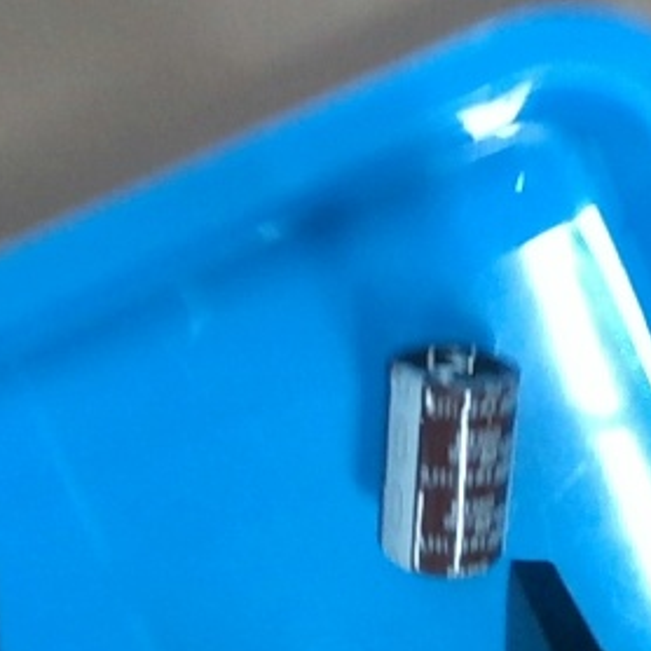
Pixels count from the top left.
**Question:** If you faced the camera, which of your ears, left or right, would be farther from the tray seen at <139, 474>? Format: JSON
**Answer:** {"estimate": "left"}

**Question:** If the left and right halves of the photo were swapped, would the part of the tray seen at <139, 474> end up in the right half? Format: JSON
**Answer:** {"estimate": "yes"}

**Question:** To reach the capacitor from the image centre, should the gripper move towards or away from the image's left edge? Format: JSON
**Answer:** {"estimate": "away from"}

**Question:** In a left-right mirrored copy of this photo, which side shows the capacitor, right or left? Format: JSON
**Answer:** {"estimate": "left"}

